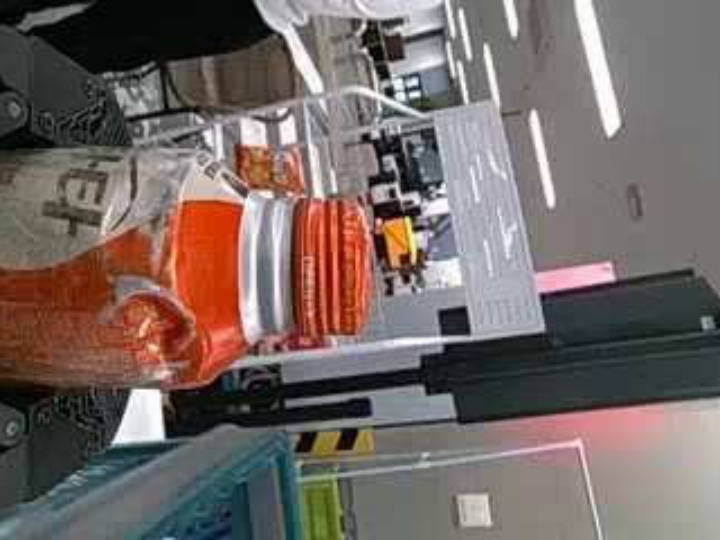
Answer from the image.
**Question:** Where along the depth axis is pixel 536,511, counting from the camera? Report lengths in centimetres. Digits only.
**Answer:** 198.6

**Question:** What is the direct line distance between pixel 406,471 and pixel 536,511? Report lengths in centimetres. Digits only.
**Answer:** 52.1

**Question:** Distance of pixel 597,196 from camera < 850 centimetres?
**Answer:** Yes.

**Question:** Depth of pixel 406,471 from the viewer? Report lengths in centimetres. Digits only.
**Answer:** 210.5

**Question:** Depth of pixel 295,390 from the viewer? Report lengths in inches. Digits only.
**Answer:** 56.8

